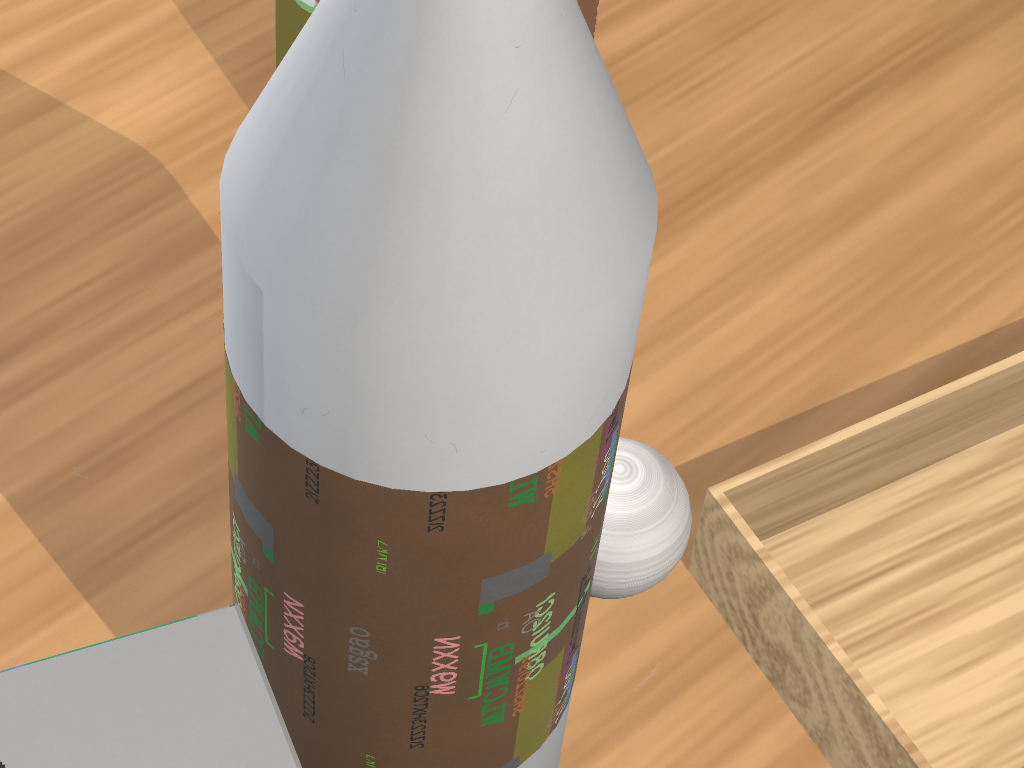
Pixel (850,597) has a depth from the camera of 57 centimetres.
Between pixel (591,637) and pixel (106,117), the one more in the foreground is pixel (591,637).
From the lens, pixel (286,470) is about 41 centimetres away.
